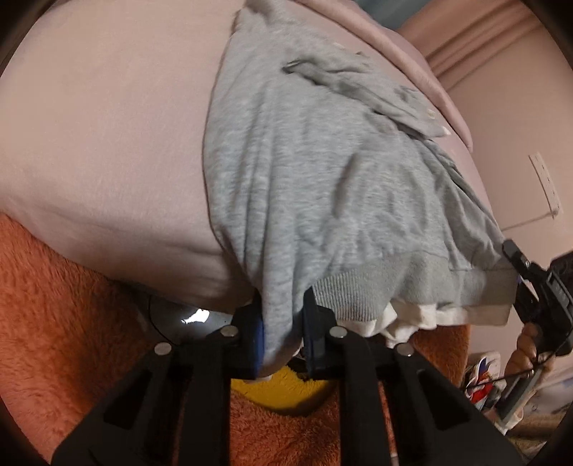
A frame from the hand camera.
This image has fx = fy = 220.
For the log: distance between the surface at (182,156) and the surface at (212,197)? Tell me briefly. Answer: That's roughly 27 mm.
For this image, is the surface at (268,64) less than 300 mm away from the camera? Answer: Yes.
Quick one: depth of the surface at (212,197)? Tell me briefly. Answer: About 96 mm from the camera.
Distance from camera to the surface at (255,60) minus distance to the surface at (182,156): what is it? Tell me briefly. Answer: Around 43 mm deeper.
